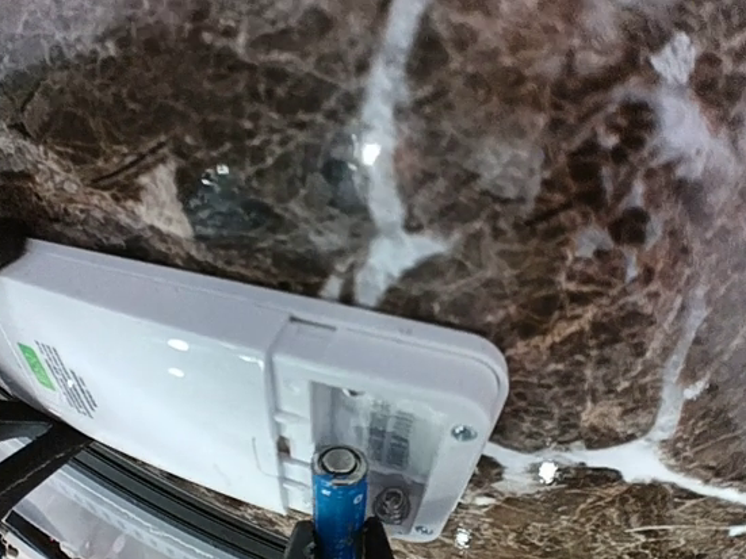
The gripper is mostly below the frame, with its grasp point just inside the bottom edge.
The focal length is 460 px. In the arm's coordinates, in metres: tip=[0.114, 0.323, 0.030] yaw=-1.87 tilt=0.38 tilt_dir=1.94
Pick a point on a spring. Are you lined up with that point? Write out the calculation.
Spring: pixel (391, 502)
Where the gripper would land: (336, 538)
Error right in the image: about 0.011 m
Error up in the image: about 0.010 m
Image right, in the arm's axes = (cos(yaw), sin(yaw)) = (cos(-1.87), sin(-1.87)) = (-0.295, -0.956)
Image up, in the arm's axes = (-sin(yaw), cos(yaw)) = (0.956, -0.295)
Move = error right * image right + error up * image up = 0.011 * (-0.295, -0.956) + 0.010 * (0.956, -0.295) = (0.006, -0.013) m
New position = tip + move = (0.114, 0.323) + (0.006, -0.013) = (0.120, 0.310) m
Length of the move = sqrt(0.006^2 + (-0.013)^2) = 0.014 m
Lined up (within 0.02 m)? 0.014 < 0.02, so yes
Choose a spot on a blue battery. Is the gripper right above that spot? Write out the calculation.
Blue battery: pixel (339, 505)
Where the gripper would land: (336, 538)
Error right in the image: about 0.002 m
Error up in the image: about 0.021 m
Image right, in the arm's axes = (cos(yaw), sin(yaw)) = (cos(-1.87), sin(-1.87)) = (-0.295, -0.956)
Image up, in the arm's axes = (-sin(yaw), cos(yaw)) = (0.956, -0.295)
Move = error right * image right + error up * image up = 0.002 * (-0.295, -0.956) + 0.021 * (0.956, -0.295) = (0.019, -0.008) m
New position = tip + move = (0.114, 0.323) + (0.019, -0.008) = (0.133, 0.315) m
Length of the move = sqrt(0.019^2 + (-0.008)^2) = 0.021 m
Lined up (within 0.02 m)? 0.021 >= 0.02, so no
